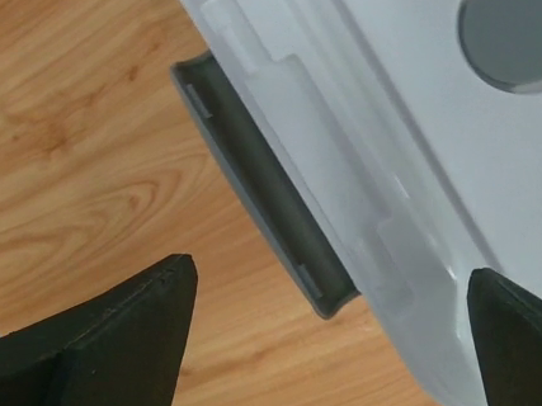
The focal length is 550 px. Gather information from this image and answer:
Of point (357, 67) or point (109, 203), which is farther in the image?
point (109, 203)

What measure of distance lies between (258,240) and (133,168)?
0.292ft

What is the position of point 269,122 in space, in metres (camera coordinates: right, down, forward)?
(0.000, -0.023, 0.160)

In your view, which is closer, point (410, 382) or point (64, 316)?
point (64, 316)

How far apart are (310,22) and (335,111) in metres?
0.026

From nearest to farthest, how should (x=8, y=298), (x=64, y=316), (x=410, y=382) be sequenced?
(x=64, y=316), (x=410, y=382), (x=8, y=298)

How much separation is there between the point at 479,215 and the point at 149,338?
96 millimetres

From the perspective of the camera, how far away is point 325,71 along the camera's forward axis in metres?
0.156

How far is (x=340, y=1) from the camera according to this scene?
0.151 meters

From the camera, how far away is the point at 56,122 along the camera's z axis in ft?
1.165

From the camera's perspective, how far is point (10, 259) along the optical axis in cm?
38.3

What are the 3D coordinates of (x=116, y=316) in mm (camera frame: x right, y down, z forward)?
(-28, 21, 103)

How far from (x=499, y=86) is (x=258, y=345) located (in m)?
0.248

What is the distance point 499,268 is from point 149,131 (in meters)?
0.240

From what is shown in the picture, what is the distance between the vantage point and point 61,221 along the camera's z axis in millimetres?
367

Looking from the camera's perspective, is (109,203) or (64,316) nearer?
(64,316)

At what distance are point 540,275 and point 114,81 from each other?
0.271m

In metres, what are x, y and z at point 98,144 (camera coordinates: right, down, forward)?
(-0.105, -0.036, 0.350)

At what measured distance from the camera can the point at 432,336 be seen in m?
0.164

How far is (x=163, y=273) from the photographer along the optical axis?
13.1 cm

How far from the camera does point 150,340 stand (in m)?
0.118

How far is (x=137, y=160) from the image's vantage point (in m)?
0.345

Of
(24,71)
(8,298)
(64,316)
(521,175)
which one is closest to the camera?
(64,316)
